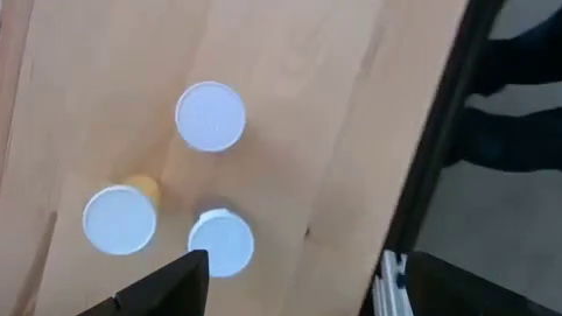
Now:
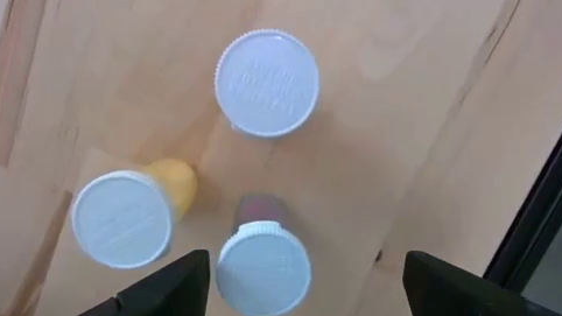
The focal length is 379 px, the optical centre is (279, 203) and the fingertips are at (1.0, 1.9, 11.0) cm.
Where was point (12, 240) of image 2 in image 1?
[7, 258]
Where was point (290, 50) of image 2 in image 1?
[224, 95]
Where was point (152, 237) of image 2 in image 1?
[142, 230]
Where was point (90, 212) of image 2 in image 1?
[97, 217]
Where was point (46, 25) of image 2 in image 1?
[23, 81]
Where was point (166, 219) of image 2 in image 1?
[152, 217]
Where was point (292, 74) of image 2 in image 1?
[226, 109]
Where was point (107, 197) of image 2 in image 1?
[109, 205]
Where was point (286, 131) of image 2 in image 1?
[227, 146]
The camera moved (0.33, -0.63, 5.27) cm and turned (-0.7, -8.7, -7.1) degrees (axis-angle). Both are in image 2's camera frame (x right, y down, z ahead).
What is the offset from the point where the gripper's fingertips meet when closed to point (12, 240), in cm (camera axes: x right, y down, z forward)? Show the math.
Same point in image 1: (7, 258)
Lens distortion: small
With the camera's turn undone = (7, 258) rotated by (0.7, 8.7, 7.1) degrees = (82, 221)
Parallax in x = 82 - 12 = 70 px
Pixels from centre = 82 - 279 = -197 px
Depth = (focal length * move right - pixels from centre * move ahead) / parallax = (379 * 0.33 - (-197) * 5.27) / 70 = (125.07 - (-1038.19)) / 70 = 1163.26 / 70 = 16.6 cm
Right of the camera ≈ -11.9 cm
Down from the camera ≈ 1.7 cm
From the fingertips = (right, down, depth) - fingertips = (-11.9, 1.7, 16.6) - (1.0, 1.9, 11.0) = (-12.9, -0.2, 5.6) cm
Between the fingers? no
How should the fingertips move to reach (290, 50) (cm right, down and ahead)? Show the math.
Same point in image 1: (224, 95)
Lens distortion: small
With the camera's turn undone = (224, 95) rotated by (0.7, 8.7, 7.1) degrees = (296, 88)
Parallax in y = 88 - 50 = 38 px
Pixels from centre = 88 - 203 = -115 px
Depth = (focal length * move down - pixels from centre * move ahead) / parallax = (379 * (-0.63) - (-115) * 5.27) / 38 = (-238.77 - (-606.05)) / 38 = 367.28 / 38 = 9.7 cm
Right of the camera = (x - centre x) * depth / focal length = (290 - 279) * 9.7 / 379 = 0.3 cm
Down from the camera = (y - centre y) * depth / focal length = (50 - 203) * 9.7 / 379 = -3.9 cm
From the fingertips = (right, down, depth) - fingertips = (0.3, -3.9, 9.7) - (1.0, 1.9, 11.0) = (-0.7, -5.8, -1.3) cm
Between the fingers? no
